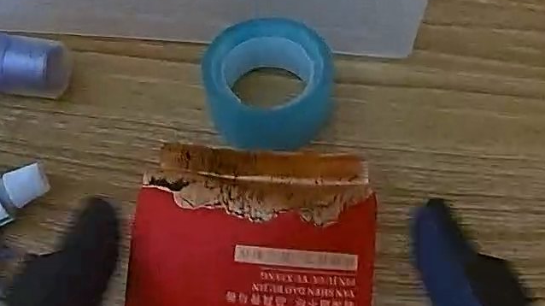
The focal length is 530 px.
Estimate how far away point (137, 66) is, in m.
0.18
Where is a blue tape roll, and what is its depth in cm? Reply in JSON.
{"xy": [260, 44], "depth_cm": 16.3}
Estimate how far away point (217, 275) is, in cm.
10.5
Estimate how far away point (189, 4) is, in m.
0.17
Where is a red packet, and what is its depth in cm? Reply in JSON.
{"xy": [251, 251], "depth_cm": 10.7}
